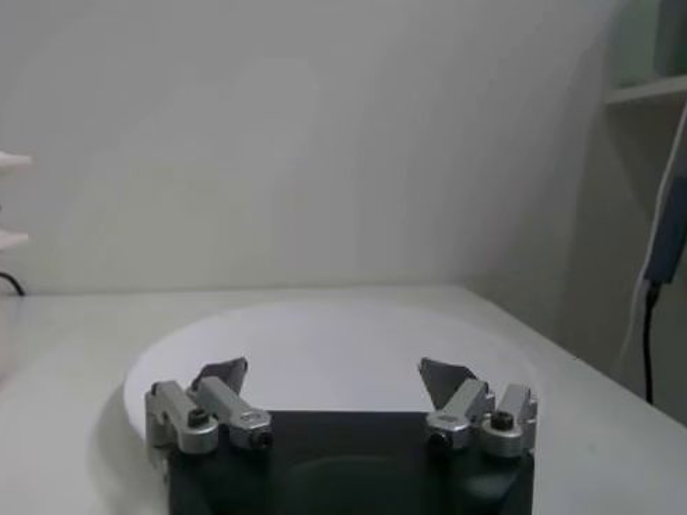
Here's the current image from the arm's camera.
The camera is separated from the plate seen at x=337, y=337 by 19 inches.
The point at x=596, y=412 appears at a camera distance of 14 inches.
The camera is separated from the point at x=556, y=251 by 29 inches.
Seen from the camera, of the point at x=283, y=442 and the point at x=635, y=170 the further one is the point at x=635, y=170.
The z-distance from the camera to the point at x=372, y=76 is 25 inches.
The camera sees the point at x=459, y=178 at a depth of 27 inches.
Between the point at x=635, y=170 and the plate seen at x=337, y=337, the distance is 22 inches.
